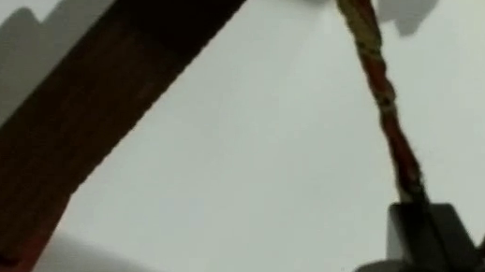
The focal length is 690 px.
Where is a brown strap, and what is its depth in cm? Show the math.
Position in the image: (83, 107)
Opposite edges: (99, 20), (170, 83)
Apparent span = sqrt((170 - 99)^2 + (83 - 20)^2) = 95 px
True span ≈ 2.4 cm
Distance = focal length * true span / apparent span = 690 * 2.4 / 95 = 17.4 cm
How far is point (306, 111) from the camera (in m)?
0.27
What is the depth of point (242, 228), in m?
0.27
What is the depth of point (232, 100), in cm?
24.7
